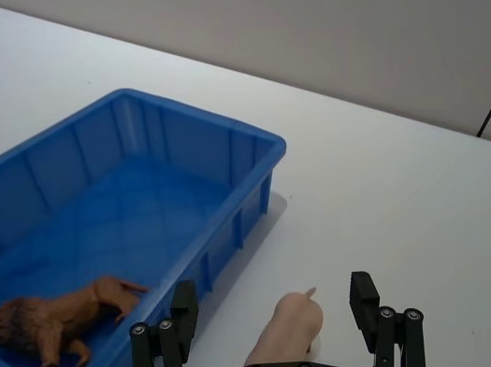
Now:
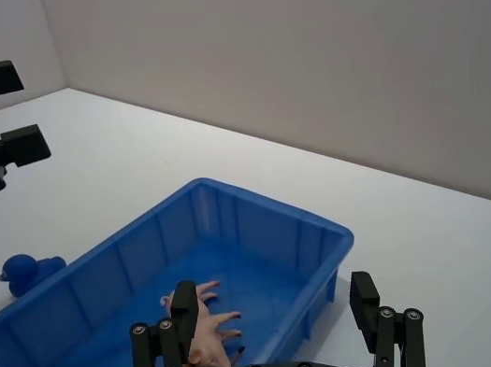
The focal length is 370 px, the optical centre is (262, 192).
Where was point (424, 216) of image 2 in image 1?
[357, 135]
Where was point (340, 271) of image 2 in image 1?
[274, 185]
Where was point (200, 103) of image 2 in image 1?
[125, 19]
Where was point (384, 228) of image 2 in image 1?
[318, 146]
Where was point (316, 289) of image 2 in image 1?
[245, 191]
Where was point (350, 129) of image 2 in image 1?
[286, 48]
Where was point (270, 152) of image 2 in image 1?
[204, 74]
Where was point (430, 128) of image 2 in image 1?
[366, 47]
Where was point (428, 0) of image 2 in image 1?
out of view
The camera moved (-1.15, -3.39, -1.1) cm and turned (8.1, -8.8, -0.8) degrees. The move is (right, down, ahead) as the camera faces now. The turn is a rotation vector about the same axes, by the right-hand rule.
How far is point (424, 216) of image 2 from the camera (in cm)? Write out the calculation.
Same point in image 1: (357, 135)
Lens distortion: small
Corrected for the turn = (357, 135) rotated by (-8.1, 8.8, 0.8) degrees = (420, 188)
Parallax in y = 188 − 216 = -28 px
Pixels from centre = 188 − 192 = -4 px
Depth = (focal length × move down − pixels from centre × move ahead) ÷ parallax = (370 × (-3.39) − (-4) × (-1.1)) ÷ (-28) = (-1254.3 − 4.4) ÷ (-28) = -1258.7 ÷ (-28) = 45.0 cm
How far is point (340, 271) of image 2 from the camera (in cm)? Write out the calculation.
Same point in image 1: (274, 185)
Lens distortion: small
Corrected for the turn = (274, 185) rotated by (-8.1, 8.8, 0.8) degrees = (332, 239)
Parallax in y = 239 − 271 = -32 px
Pixels from centre = 239 − 192 = 47 px
Depth = (focal length × move down − pixels from centre × move ahead) ÷ parallax = (370 × (-3.39) − 47 × (-1.1)) ÷ (-32) = (-1254.3 − (-51.7)) ÷ (-32) = -1202.6 ÷ (-32) = 37.6 cm
